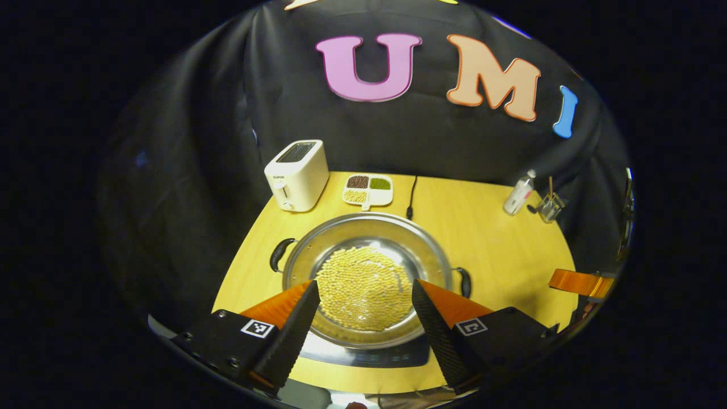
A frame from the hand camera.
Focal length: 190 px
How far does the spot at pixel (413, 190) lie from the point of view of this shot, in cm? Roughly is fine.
Somewhere near 58 cm.
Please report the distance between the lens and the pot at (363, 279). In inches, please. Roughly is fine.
Depth: 12 in.
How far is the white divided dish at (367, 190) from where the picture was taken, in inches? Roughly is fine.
Close to 23 in.
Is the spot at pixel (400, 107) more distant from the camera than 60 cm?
no
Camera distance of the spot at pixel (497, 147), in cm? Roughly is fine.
Estimated at 47 cm.
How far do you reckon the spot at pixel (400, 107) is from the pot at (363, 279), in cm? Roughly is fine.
The distance is about 51 cm.
